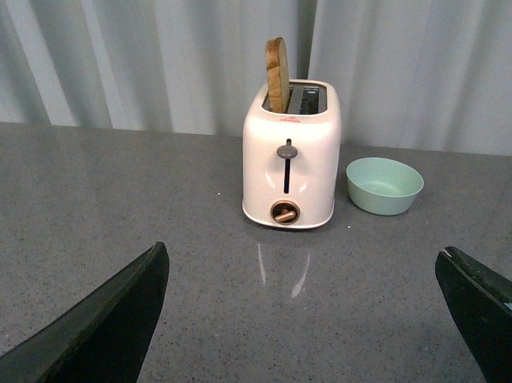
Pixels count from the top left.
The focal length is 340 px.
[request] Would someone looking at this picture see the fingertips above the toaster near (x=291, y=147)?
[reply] No.
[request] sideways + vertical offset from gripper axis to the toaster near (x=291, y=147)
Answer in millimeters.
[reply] Move the gripper 17 millimeters to the right and 88 millimeters down.
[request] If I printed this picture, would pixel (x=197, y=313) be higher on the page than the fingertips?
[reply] No.
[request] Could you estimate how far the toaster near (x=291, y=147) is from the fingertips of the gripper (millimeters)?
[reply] Something like 296 millimeters.
